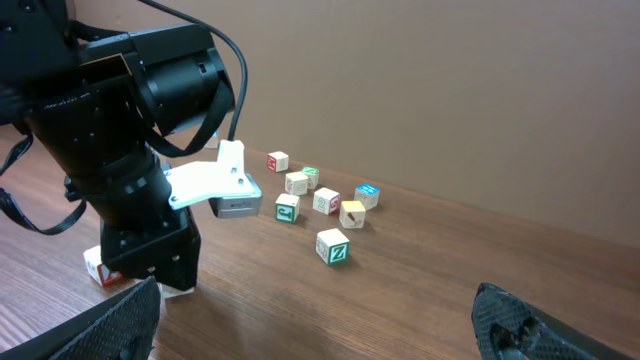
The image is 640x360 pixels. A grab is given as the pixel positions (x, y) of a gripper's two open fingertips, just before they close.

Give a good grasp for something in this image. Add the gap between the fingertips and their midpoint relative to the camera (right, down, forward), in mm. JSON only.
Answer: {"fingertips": [[325, 220], [376, 219]], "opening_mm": 80, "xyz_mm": [51, 61, 487]}

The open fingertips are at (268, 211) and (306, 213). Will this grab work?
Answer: Yes

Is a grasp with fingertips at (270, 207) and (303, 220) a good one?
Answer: Yes

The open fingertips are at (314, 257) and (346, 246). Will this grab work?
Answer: Yes

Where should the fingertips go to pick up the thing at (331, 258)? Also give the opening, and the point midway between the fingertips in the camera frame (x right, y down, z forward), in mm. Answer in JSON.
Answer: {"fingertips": [[305, 259], [353, 244]], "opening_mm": 75, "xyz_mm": [17, 92, 412]}

